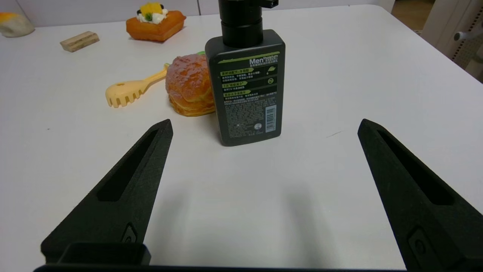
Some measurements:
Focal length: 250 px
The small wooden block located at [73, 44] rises 2 centimeters from the work surface.
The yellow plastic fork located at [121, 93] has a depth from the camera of 32 centimeters.
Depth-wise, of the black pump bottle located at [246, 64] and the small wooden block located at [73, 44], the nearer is the black pump bottle.
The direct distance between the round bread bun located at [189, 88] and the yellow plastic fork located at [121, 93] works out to 11 centimeters.
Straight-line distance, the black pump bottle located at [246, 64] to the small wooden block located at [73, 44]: 44 centimeters.
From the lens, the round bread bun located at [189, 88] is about 27 centimeters away.
